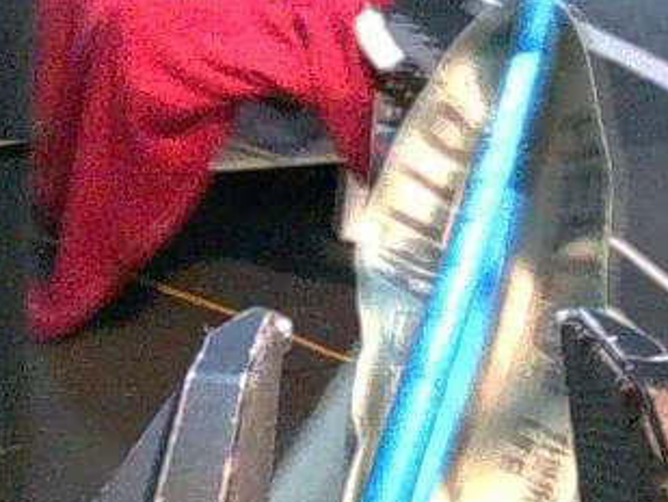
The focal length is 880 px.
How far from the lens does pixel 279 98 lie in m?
1.261

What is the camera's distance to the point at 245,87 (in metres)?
1.199

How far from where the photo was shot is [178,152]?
119.6cm

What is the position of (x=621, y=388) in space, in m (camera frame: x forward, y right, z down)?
(0.089, 0.029, 0.014)

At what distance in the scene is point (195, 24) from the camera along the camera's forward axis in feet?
4.024

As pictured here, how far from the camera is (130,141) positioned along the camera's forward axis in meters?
1.182

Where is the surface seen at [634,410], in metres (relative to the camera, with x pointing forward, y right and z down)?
(0.085, 0.029, 0.015)

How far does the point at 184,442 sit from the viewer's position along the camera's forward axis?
0.266 ft

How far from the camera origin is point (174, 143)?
1.190 meters

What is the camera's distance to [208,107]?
3.887 feet

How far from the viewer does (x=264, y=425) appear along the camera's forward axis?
9.0cm

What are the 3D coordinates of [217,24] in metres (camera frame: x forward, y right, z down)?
(1.244, -0.165, -0.320)
